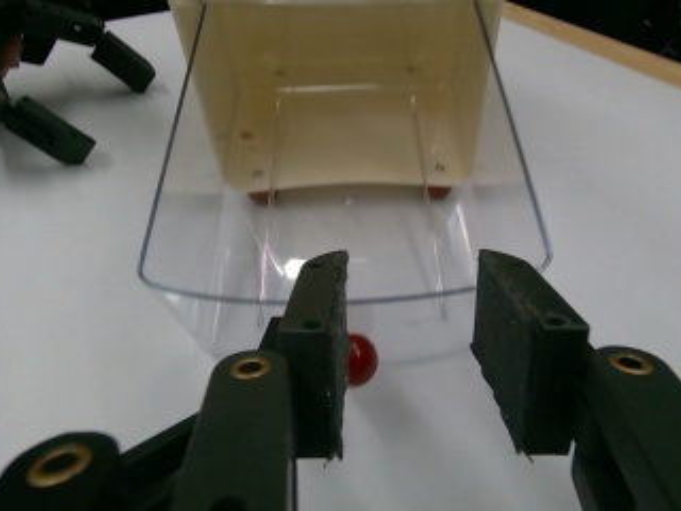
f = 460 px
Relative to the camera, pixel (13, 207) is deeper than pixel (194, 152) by 0.073 m.
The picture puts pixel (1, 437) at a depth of 0.169 m.
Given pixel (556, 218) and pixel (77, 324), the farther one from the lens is pixel (556, 218).
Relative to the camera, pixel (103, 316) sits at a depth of 0.205 m.
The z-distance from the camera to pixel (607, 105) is 0.316 m.
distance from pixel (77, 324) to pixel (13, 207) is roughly 0.105 m
